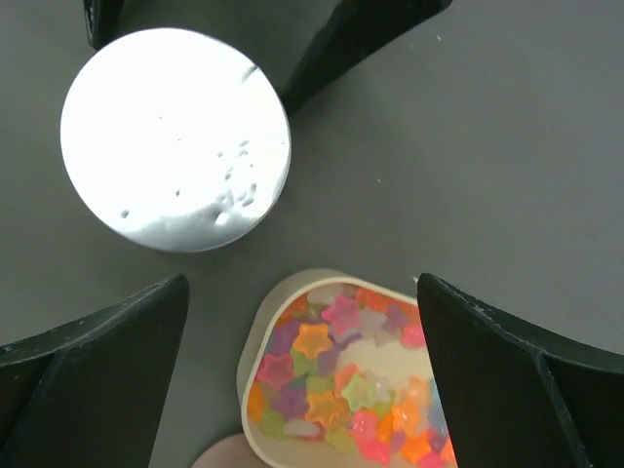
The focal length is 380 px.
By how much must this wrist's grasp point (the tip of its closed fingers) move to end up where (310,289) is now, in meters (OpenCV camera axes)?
(0.003, 0.004, 0.033)

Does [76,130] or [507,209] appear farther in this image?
[507,209]

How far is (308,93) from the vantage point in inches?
7.00

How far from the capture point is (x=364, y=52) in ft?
0.499

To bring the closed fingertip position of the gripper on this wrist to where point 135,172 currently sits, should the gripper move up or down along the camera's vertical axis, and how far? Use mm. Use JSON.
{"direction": "up", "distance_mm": 43}

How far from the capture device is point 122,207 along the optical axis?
13.5cm

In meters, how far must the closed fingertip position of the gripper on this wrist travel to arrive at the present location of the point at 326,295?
0.051

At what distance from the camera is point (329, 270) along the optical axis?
0.719ft

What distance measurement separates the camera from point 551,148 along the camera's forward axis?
277 mm

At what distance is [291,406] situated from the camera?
0.694ft

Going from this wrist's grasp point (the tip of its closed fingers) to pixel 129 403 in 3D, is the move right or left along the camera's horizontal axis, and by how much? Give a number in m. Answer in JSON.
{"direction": "left", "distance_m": 0.045}

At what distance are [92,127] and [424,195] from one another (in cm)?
19.0

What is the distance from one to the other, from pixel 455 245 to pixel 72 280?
22.9 centimetres

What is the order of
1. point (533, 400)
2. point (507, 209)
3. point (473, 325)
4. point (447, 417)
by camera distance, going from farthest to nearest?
point (507, 209) → point (447, 417) → point (473, 325) → point (533, 400)

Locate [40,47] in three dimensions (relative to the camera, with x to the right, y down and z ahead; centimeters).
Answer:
(-12.9, -9.0, 17.9)

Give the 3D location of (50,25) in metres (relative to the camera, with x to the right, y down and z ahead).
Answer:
(-0.125, -0.101, 0.180)

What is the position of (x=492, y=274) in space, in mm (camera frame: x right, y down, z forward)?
(128, 26, 269)

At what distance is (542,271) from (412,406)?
0.141 metres

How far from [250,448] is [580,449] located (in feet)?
0.566

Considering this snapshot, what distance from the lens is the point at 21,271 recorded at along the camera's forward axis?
18.4cm

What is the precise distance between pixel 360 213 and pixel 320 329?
0.247 feet

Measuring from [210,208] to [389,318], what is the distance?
12.7 centimetres

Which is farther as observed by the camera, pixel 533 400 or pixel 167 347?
pixel 167 347

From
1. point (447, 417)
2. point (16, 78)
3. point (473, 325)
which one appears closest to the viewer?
point (473, 325)

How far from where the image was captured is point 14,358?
2.95 inches

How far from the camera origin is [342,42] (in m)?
0.151
